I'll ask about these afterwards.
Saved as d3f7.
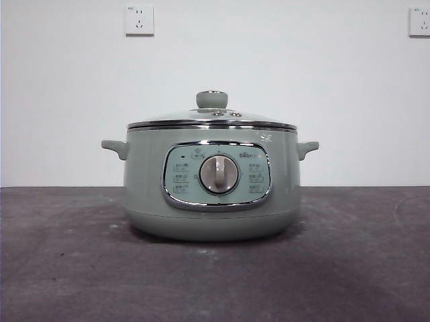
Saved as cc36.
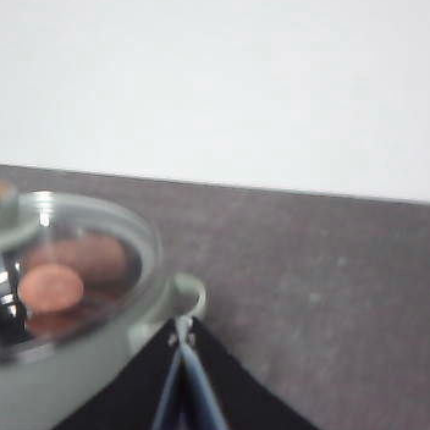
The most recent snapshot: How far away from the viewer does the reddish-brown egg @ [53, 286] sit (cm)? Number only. 49.9
